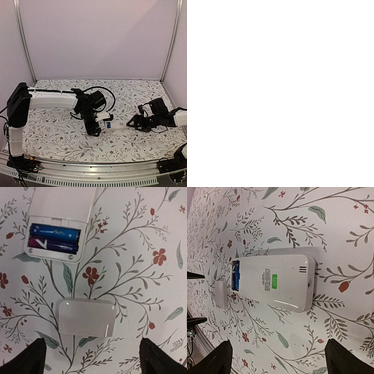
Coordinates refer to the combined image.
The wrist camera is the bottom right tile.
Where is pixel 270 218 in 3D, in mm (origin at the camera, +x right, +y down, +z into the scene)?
(-13, -80, 161)

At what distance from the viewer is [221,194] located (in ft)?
0.862

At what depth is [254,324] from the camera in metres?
0.188

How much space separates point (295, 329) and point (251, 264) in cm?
9.3

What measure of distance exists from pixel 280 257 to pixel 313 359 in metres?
0.117

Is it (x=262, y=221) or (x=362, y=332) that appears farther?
(x=262, y=221)

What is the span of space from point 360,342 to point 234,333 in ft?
0.698

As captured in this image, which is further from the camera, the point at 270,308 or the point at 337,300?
the point at 270,308

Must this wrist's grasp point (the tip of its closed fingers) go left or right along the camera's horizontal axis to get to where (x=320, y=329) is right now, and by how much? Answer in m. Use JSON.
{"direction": "right", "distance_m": 0.042}

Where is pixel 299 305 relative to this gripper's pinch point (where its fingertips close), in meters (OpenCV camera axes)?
(0.019, -0.030, 0.026)

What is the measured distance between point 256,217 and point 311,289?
133mm

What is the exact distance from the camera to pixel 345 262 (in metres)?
0.107

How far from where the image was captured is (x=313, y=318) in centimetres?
12.9

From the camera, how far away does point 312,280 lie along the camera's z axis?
0.121m

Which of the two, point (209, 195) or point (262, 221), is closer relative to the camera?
point (262, 221)

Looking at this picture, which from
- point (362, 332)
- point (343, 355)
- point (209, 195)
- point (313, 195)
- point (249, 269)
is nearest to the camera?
point (343, 355)

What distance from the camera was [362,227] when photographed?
94 mm

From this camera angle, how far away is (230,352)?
0.090 m

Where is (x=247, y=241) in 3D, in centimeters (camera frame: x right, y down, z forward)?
(-5.0, -6.0, 19.2)

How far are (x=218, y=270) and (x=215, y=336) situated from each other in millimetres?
173

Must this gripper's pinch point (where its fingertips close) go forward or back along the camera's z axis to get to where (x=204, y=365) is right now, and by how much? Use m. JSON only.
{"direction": "back", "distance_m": 0.037}

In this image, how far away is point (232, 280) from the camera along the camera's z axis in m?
0.194

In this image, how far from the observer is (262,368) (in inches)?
7.25

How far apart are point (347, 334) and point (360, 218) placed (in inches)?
4.15

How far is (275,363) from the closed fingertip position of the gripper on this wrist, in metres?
0.098

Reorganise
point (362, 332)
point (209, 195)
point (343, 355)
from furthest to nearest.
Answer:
point (209, 195), point (362, 332), point (343, 355)

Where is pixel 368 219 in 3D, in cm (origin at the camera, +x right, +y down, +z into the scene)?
(7.7, -5.2, 9.0)
